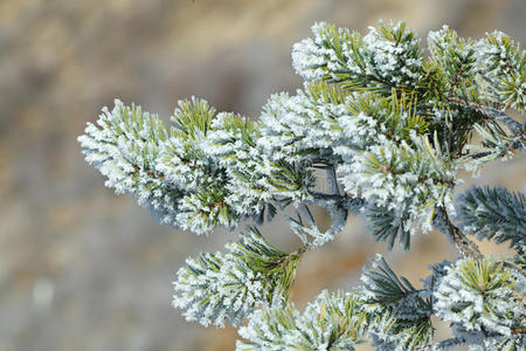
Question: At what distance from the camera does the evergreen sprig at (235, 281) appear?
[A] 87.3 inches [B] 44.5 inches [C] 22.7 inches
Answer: [C]

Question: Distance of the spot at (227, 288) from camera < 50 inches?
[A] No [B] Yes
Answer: [B]

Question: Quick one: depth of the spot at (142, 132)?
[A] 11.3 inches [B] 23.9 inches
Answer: [B]

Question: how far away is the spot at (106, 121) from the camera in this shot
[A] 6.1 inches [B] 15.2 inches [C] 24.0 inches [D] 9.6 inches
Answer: [C]

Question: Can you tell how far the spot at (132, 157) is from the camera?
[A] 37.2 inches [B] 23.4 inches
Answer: [B]

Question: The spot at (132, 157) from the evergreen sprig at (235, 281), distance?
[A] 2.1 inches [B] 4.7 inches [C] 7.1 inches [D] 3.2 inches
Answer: [B]

